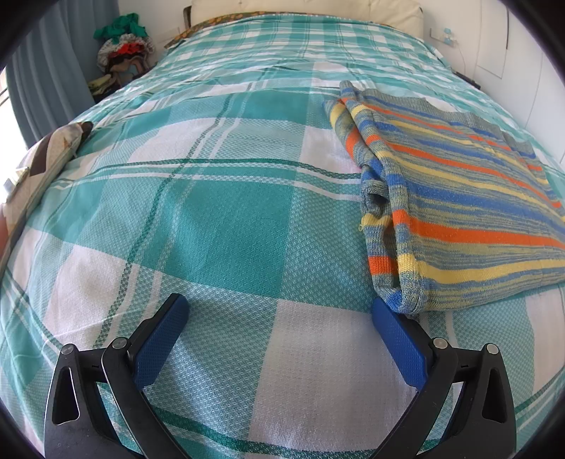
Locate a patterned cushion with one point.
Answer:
(42, 162)

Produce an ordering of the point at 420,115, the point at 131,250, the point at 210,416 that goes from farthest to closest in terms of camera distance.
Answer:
1. the point at 420,115
2. the point at 131,250
3. the point at 210,416

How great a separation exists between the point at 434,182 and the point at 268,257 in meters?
0.128

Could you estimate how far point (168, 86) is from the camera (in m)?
0.386

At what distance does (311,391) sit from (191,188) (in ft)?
0.450

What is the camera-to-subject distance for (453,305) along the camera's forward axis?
0.079 meters

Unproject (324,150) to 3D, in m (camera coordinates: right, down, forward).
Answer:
(0.035, -0.066, 0.161)

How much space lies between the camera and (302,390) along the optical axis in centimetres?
7.0

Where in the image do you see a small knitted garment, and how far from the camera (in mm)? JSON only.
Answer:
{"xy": [456, 197], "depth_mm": 117}

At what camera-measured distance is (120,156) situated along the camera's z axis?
188mm

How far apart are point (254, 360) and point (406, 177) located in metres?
0.136

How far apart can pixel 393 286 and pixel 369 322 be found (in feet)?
0.066

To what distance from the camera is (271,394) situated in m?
0.069

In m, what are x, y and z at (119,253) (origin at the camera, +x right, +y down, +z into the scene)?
(-0.100, 0.012, 0.109)

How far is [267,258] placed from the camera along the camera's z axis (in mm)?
105

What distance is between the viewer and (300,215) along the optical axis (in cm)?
12.0

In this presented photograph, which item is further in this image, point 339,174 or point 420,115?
point 420,115

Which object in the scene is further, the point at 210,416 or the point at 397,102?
the point at 397,102

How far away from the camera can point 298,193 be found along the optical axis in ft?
0.427
